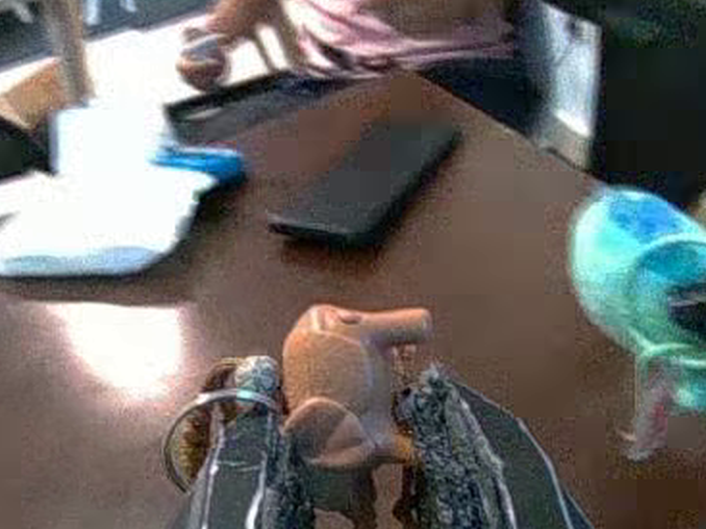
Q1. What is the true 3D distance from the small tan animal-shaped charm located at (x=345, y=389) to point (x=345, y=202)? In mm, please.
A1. I get 430 millimeters.

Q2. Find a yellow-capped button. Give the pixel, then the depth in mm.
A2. No yellow-capped button in view, so I can't say.

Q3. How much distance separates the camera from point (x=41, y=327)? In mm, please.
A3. Looks like 500 millimeters.

